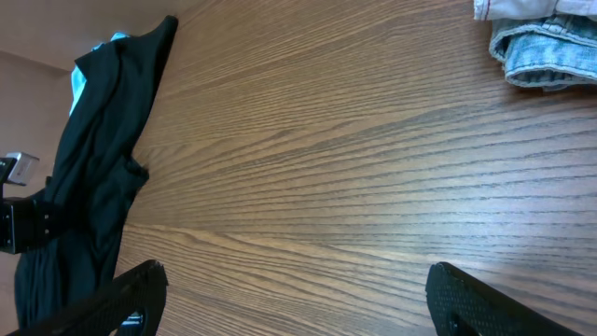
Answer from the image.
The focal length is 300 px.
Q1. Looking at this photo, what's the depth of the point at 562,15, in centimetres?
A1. 17.2 centimetres.

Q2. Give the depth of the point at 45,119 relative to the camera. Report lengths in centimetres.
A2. 83.0 centimetres.

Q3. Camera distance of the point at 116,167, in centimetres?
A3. 49.7 centimetres.

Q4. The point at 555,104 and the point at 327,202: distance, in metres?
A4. 0.189 metres.

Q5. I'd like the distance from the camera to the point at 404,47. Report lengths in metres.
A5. 0.284 metres.

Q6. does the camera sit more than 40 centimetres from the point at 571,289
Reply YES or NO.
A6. NO.

